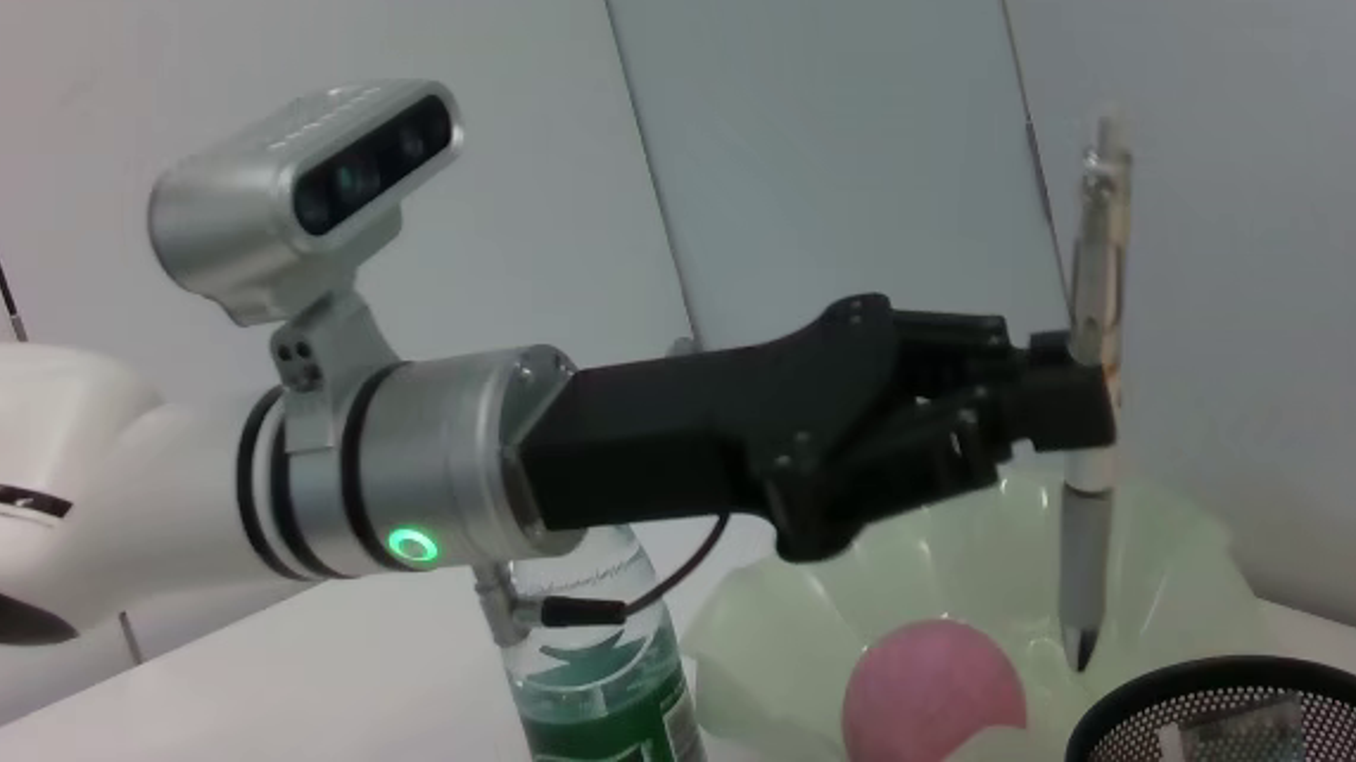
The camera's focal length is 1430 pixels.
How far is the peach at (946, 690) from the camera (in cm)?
50.6
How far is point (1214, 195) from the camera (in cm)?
56.1
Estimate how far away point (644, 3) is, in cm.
94.2
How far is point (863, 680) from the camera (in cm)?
52.2
